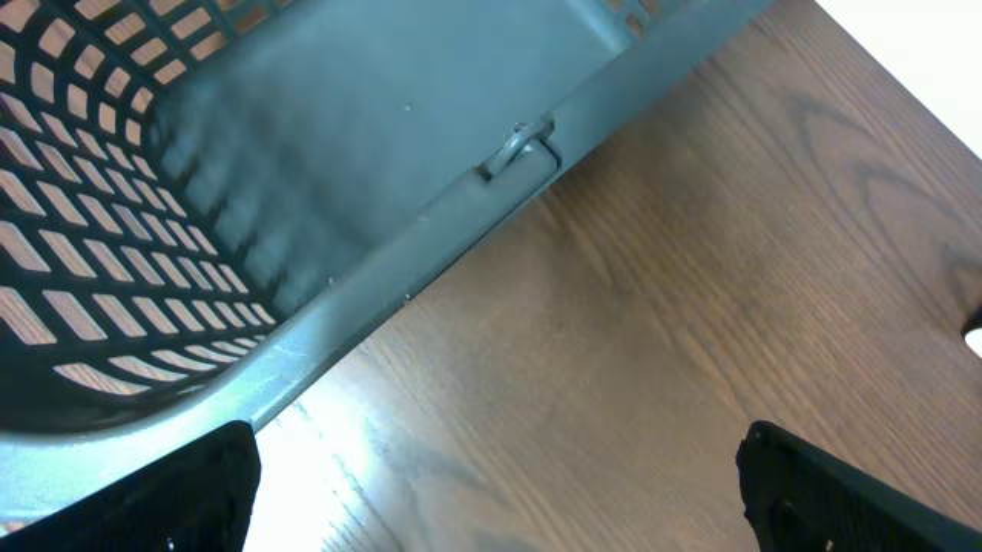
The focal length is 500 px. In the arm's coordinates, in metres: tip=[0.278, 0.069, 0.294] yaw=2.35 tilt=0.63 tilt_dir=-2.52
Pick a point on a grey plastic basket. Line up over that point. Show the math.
Grey plastic basket: at (257, 178)
Going straight down, the gripper lands at: (447, 383)
Offset right in the image: about -0.152 m
Offset up in the image: about 0.155 m
Image right, in the arm's axes = (cos(yaw), sin(yaw)) = (cos(2.35), sin(2.35)) = (-0.703, 0.711)
Image up, in the arm's axes = (-sin(yaw), cos(yaw)) = (-0.711, -0.703)
Move = offset right * image right + offset up * image up = -0.152 * (-0.703, 0.711) + 0.155 * (-0.711, -0.703) = (-0.003, -0.217) m
Goal = tip + move = (0.278, 0.069) + (-0.003, -0.217) = (0.275, -0.148) m
Distance to move = sqrt((-0.003)^2 + (-0.217)^2) = 0.217 m
Lined up before the move (within 0.02 m)? 0.217 >= 0.02, so no
